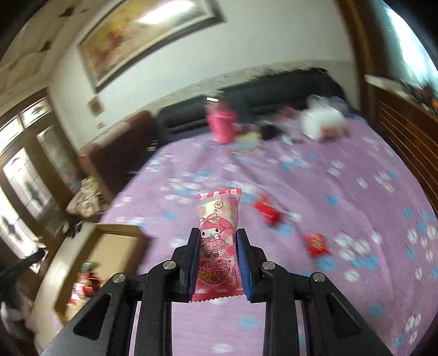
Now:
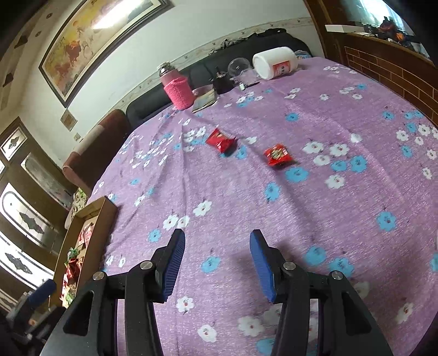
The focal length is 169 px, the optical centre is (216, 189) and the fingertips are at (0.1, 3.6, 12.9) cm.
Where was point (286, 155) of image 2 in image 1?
[323, 246]
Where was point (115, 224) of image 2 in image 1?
[144, 256]
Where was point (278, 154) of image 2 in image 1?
[318, 244]
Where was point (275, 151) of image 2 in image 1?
[316, 241]
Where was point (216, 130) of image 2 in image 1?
[262, 193]
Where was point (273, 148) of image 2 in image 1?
[314, 236]
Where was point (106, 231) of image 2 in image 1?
[134, 261]
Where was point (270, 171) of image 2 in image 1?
[308, 258]
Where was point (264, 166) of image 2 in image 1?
[304, 250]
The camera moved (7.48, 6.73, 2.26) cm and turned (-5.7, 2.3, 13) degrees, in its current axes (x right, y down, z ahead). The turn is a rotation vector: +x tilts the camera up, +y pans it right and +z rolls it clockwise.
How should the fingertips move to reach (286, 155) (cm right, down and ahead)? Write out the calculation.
In image 1: (323, 246)
Lens distortion: too large to triangulate
Estimated depth ≈ 18.7 cm
Right of the camera ≈ 8.4 cm
Down from the camera ≈ -4.1 cm
Offset = (right, down, depth) - fingertips = (8.4, -4.1, 18.7) - (0.1, 3.6, 12.9) = (8.3, -7.7, 5.8) cm
Would closing now pinch that exact spot? no
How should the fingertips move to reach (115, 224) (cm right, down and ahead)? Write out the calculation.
In image 1: (144, 256)
Lens distortion: too large to triangulate
Estimated depth ≈ 28.7 cm
Right of the camera ≈ -20.1 cm
Down from the camera ≈ 7.0 cm
Offset = (right, down, depth) - fingertips = (-20.1, 7.0, 28.7) - (0.1, 3.6, 12.9) = (-20.2, 3.4, 15.8) cm
Would closing now pinch that exact spot? no
